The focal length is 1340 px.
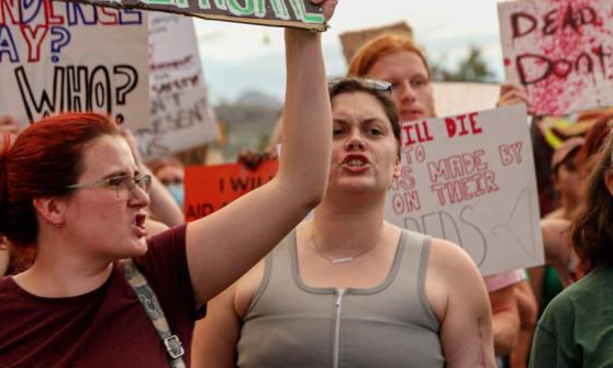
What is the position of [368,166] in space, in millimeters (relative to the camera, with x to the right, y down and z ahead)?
(158, -44, 3412)

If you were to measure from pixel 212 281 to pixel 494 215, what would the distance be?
2078 mm

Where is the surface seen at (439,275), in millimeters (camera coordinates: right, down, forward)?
(335, 229, 3352)

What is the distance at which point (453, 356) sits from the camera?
3312 mm

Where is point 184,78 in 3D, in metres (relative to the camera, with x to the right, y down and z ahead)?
(-0.69, -0.60, 7.62)

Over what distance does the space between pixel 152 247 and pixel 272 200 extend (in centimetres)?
29

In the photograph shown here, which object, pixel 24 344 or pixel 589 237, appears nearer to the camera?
pixel 24 344

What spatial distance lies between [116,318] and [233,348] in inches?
30.2

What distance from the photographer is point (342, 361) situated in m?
3.21

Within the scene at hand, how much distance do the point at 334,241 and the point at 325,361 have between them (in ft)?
1.18

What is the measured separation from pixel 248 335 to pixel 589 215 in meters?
0.95

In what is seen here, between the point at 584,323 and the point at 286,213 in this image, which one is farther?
the point at 584,323

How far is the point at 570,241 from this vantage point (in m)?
3.55

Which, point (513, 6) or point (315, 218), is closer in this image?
point (315, 218)

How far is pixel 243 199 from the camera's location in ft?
9.30

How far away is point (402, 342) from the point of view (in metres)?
3.23

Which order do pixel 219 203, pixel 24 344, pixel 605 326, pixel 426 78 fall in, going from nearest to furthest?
pixel 24 344 → pixel 605 326 → pixel 426 78 → pixel 219 203

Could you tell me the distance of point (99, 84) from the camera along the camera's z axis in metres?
5.11

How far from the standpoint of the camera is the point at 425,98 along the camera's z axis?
16.2ft

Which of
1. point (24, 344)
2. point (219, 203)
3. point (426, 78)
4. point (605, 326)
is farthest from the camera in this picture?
point (219, 203)

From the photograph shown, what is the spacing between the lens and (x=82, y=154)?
2.82 m

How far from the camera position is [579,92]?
6.17m

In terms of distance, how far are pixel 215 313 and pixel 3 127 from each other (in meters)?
1.79
